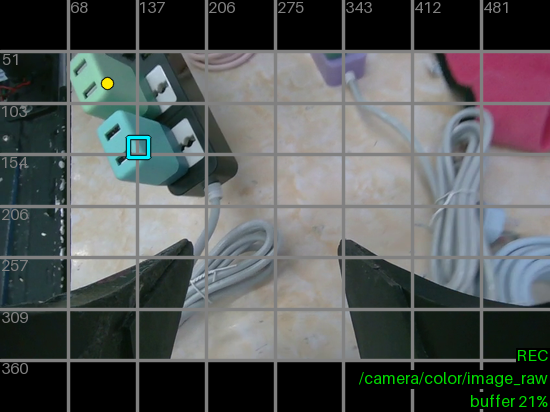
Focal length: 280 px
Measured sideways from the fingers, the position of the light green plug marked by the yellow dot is 10 cm left.
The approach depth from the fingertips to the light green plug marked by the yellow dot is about 9 cm.
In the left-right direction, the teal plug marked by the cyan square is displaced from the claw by 8 cm left.
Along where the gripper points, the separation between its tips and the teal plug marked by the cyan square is 5 cm.
